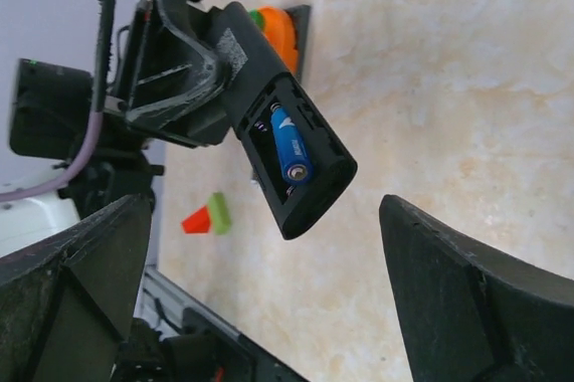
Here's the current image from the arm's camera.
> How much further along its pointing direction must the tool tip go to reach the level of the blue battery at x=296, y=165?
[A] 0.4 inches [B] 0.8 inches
[A] 0.4 inches
